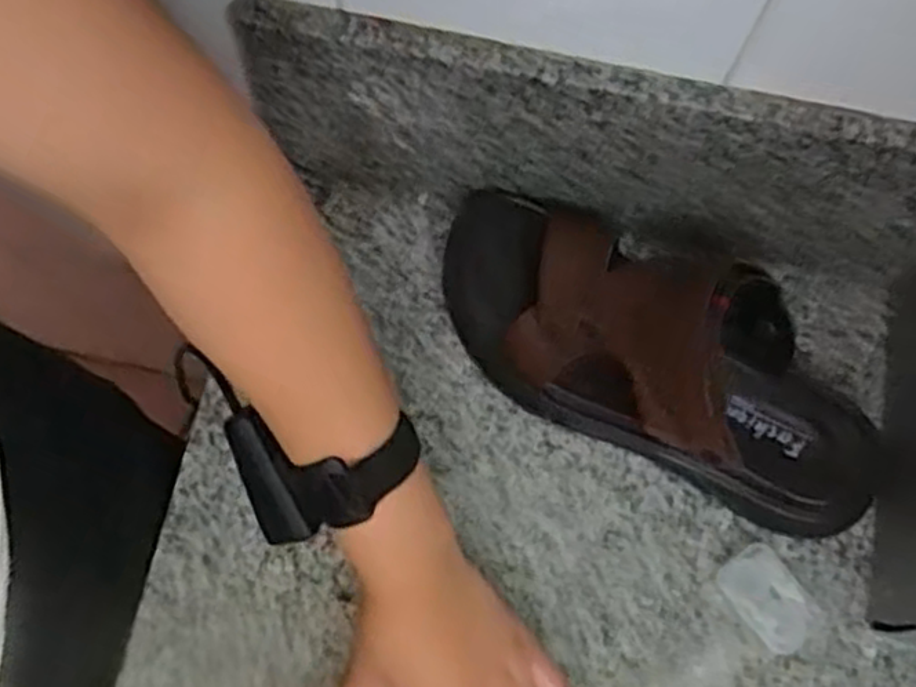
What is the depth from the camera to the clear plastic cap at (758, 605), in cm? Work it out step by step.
Opposite edges: (732, 557), (802, 646)
Real size across the view ~ 6.5 cm
Apparent size = sqrt((802 - 732)**2 + (646 - 557)**2) = 113 px
Focal length ~ 920 px
Distance from the camera = focal length * real size / apparent size = 920 * 6.5 / 113 = 52.9 cm
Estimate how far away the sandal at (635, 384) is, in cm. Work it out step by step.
Opposite edges: (445, 240), (876, 457)
Real size across the view ~ 27.9 cm
Apparent size = sqrt((876 - 445)**2 + (457 - 240)**2) = 483 px
Distance from the camera = focal length * real size / apparent size = 920 * 27.9 / 483 = 53.1 cm
